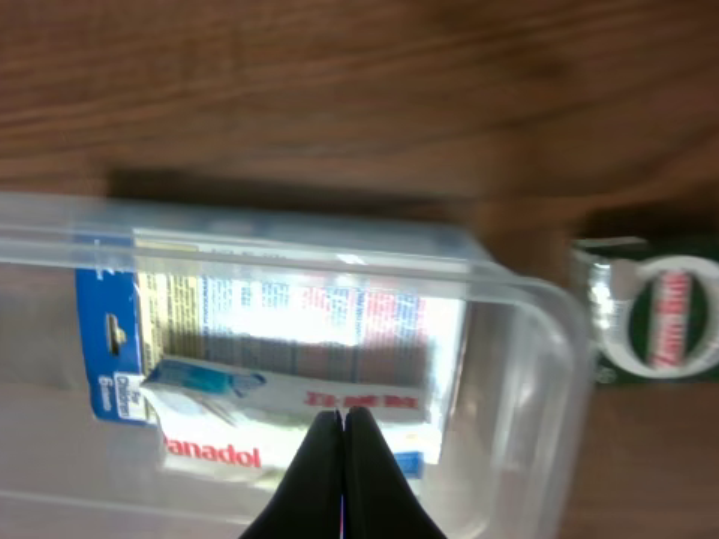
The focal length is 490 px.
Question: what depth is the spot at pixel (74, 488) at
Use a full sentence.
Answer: The spot at pixel (74, 488) appears at a camera distance of 0.289 meters.

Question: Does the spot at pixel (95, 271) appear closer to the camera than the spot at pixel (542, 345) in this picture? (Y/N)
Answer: Y

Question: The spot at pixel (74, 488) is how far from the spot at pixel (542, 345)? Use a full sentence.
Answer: The spot at pixel (542, 345) and the spot at pixel (74, 488) are 0.286 meters apart.

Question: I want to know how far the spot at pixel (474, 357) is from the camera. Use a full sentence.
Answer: The depth of the spot at pixel (474, 357) is 0.245 meters.

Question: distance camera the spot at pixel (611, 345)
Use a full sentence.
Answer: The camera sees the spot at pixel (611, 345) at a depth of 0.210 meters.

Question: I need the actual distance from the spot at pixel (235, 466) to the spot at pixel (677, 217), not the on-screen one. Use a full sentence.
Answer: The spot at pixel (235, 466) and the spot at pixel (677, 217) are 0.221 meters apart.

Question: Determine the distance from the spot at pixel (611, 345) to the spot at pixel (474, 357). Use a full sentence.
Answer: The distance separating the spot at pixel (611, 345) and the spot at pixel (474, 357) is roughly 0.062 meters.

